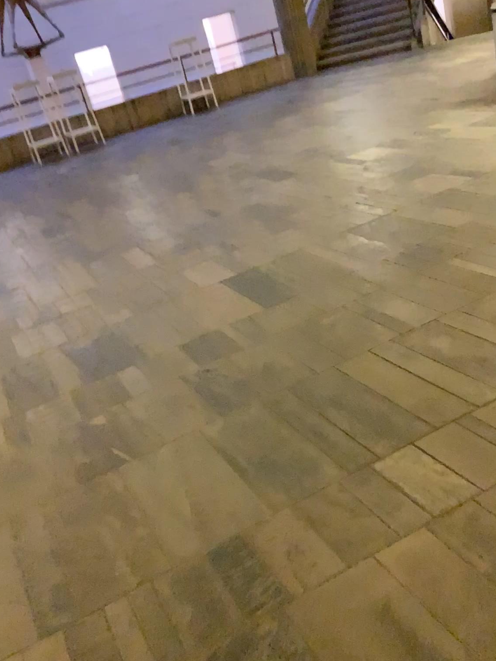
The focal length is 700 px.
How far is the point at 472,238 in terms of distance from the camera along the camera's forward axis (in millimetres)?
3326

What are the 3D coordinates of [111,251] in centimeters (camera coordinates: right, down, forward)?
(-92, -53, 474)

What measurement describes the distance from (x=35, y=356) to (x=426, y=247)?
6.41 feet

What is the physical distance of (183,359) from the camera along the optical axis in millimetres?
2902

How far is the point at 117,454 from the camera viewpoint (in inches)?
92.4

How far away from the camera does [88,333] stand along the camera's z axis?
3.46 meters

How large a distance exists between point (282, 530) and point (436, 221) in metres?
2.33

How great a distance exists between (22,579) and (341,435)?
100 cm

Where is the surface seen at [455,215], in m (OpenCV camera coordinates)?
(1.10, -0.61, 3.68)

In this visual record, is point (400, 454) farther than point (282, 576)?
Yes

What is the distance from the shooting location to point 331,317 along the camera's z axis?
294 centimetres

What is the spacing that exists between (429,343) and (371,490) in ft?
2.71

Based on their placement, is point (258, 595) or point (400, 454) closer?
point (258, 595)

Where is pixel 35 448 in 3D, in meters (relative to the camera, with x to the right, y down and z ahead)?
(-0.77, 0.43, 2.54)

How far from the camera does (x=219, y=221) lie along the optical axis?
15.5 ft

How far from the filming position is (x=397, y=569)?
1.59m

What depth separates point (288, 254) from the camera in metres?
3.78

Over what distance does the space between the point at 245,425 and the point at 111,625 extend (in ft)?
2.74

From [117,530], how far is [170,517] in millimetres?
155

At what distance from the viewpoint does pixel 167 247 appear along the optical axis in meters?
4.46
